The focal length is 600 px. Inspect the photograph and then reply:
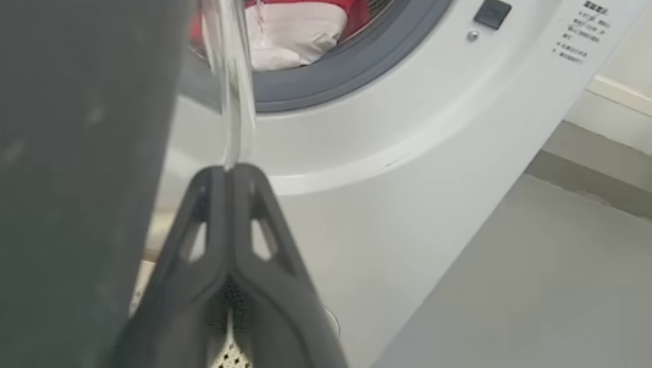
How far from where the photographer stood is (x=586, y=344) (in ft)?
3.220

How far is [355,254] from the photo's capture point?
56.5 centimetres

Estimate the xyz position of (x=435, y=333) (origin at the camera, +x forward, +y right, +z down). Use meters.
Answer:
(0.863, 0.137, 0.193)

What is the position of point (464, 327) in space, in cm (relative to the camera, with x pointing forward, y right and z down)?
(89.8, 18.2, 19.1)

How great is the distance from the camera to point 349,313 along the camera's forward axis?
611mm

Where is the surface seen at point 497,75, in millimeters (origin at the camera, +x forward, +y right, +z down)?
(471, 128, -83)

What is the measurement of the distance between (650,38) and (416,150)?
108.1 cm

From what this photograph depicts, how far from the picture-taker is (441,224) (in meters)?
0.544

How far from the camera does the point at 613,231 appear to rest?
1.310 meters

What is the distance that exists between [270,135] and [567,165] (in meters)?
1.036

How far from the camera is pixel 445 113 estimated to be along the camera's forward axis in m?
0.492

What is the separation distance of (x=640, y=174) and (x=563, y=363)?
69.1 cm

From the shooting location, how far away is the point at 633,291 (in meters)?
1.153

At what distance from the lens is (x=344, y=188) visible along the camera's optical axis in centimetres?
51.9

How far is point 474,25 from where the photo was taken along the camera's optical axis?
1.482 ft
